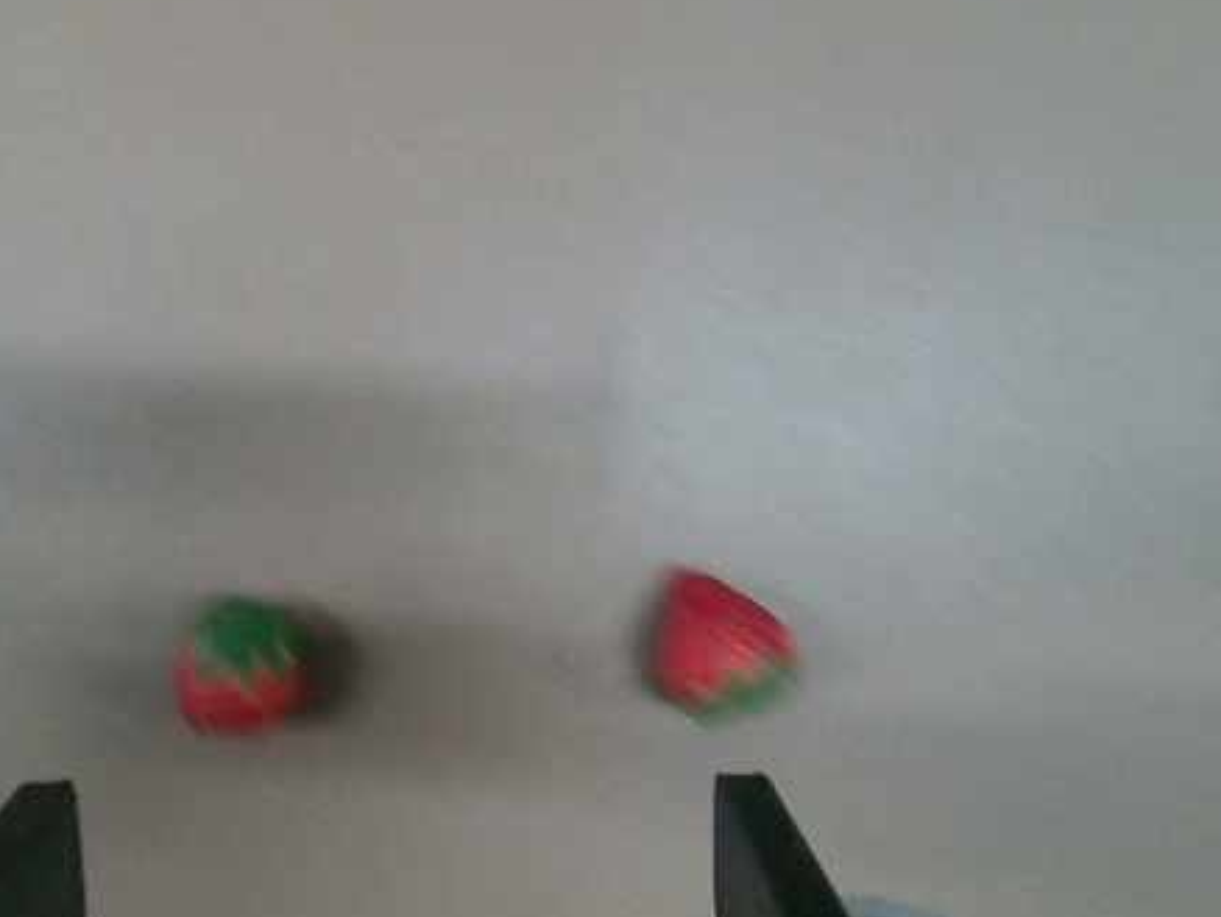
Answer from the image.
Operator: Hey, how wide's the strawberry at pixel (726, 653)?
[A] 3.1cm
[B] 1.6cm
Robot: [A]
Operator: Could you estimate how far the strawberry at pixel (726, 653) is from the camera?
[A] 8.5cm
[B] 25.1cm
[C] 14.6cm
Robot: [B]
